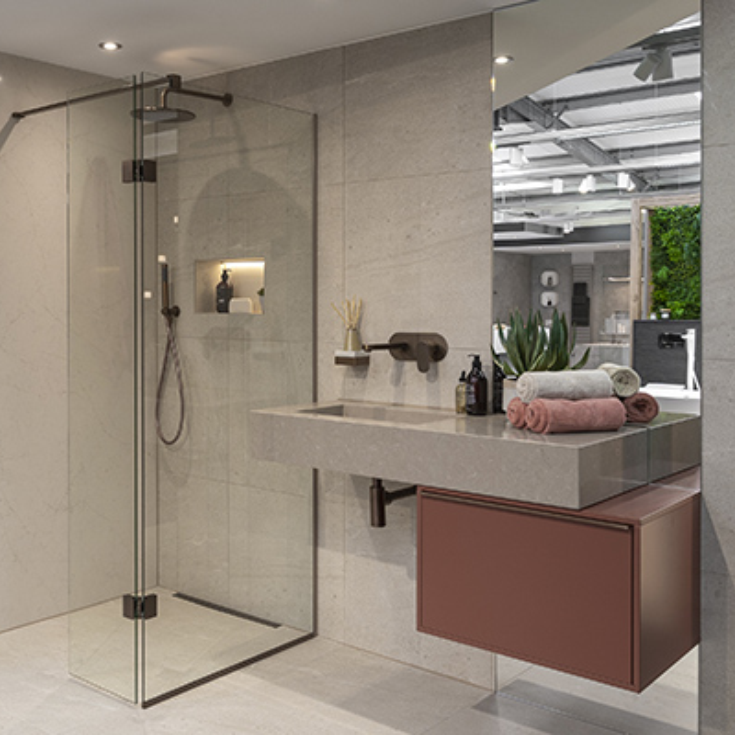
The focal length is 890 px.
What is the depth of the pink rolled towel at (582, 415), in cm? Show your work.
Edge pixels: (525, 416), (626, 415)
Physical size ~ 30.3 cm
Size in pixels = sqrt((626 - 525)**2 + (416 - 415)**2) = 101 px
Distance from the camera = focal length * physical size / size in pixels = 890 * 30.3 / 101 = 267.0 cm
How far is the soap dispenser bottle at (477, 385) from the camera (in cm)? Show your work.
Edge pixels: (477, 354), (477, 416)
Physical size ~ 21.8 cm
Size in pixels = 416 - 354 = 62 px
Distance from the camera = focal length * physical size / size in pixels = 890 * 21.8 / 62 = 312.9 cm
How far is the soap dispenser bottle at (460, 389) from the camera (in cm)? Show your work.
Edge pixels: (461, 370), (459, 413)
Physical size ~ 15.8 cm
Size in pixels = sqrt((461 - 459)**2 + (413 - 370)**2) = 43 px
Distance from the camera = focal length * physical size / size in pixels = 890 * 15.8 / 43 = 327.0 cm
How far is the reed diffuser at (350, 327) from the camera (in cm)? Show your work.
Edge pixels: (346, 298), (347, 352)
Physical size ~ 21.8 cm
Size in pixels = sqrt((347 - 346)**2 + (352 - 298)**2) = 54 px
Distance from the camera = focal length * physical size / size in pixels = 890 * 21.8 / 54 = 359.3 cm
